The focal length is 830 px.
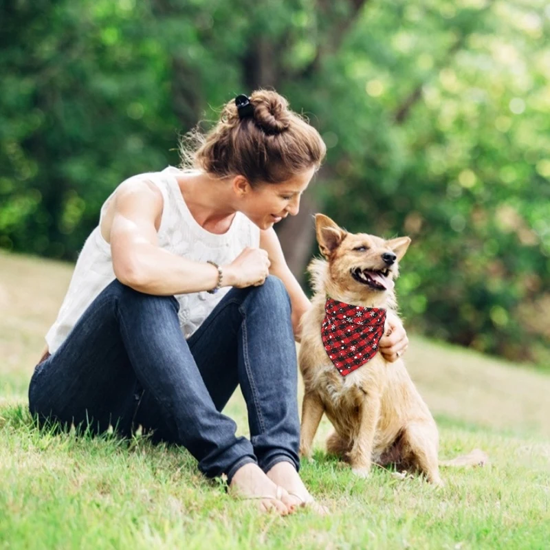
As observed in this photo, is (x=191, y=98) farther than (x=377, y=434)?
Yes

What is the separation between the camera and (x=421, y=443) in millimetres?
3902

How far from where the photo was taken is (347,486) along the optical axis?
3.34 meters

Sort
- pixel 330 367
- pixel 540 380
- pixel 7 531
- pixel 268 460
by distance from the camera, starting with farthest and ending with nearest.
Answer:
pixel 540 380 → pixel 330 367 → pixel 268 460 → pixel 7 531

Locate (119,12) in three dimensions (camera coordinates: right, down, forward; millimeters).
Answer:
(-2878, -4861, 15414)

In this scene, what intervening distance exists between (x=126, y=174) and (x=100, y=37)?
8.34 feet

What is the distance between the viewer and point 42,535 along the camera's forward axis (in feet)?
7.75

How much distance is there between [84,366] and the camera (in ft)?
11.0

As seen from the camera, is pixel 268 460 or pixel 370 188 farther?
pixel 370 188

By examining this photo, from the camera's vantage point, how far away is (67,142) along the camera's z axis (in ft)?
49.6

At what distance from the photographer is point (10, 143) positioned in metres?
16.7

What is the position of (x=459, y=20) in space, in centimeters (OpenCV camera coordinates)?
(360, -496, 1628)

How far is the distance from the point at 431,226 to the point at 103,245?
16813 millimetres

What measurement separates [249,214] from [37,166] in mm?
14338

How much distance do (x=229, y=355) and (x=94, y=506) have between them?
3.46 feet

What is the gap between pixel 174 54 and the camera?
13.8m

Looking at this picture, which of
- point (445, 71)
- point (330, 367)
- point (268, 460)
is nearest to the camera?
point (268, 460)

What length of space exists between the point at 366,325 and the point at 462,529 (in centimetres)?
123

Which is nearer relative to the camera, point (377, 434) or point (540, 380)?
point (377, 434)

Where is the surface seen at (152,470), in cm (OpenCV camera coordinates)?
(-47, 76, 324)

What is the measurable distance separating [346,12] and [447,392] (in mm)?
6983

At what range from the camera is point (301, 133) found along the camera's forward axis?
11.2ft

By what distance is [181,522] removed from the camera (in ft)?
8.28
